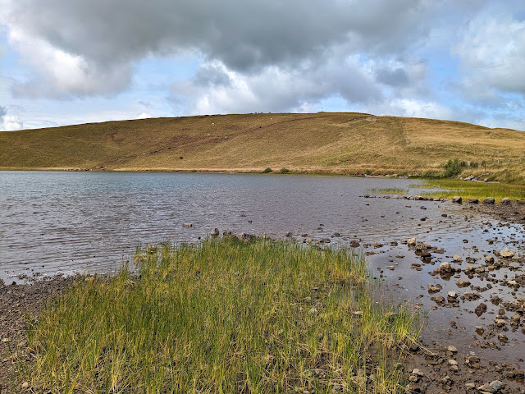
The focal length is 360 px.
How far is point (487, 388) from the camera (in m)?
5.25
